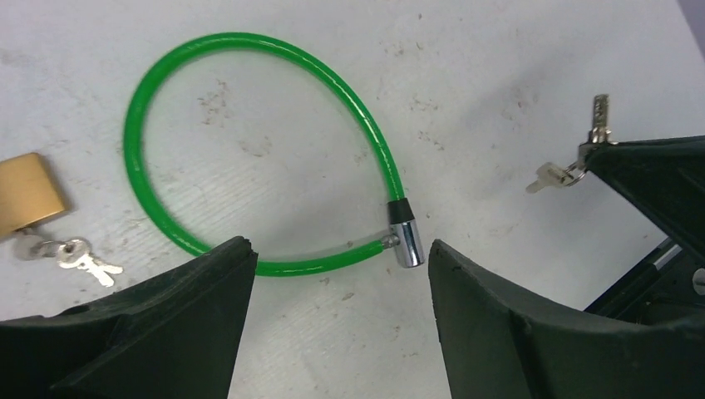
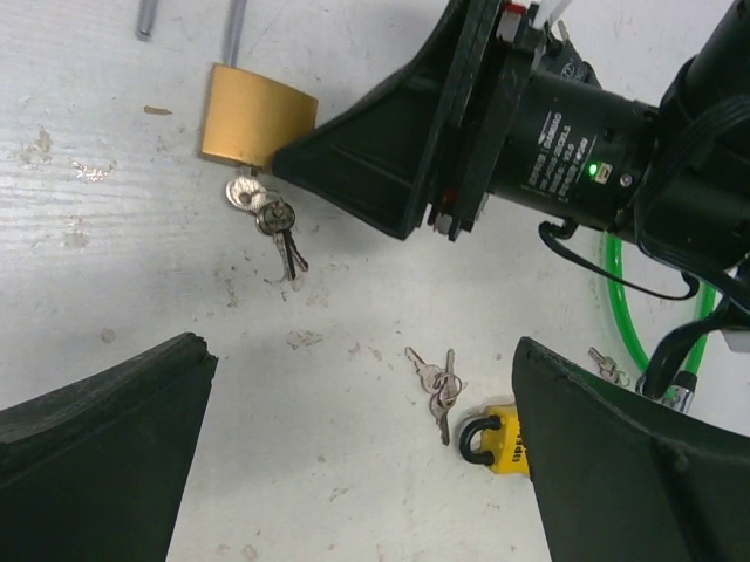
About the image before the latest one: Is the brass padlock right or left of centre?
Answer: Left
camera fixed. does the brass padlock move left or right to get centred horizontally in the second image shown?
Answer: Right
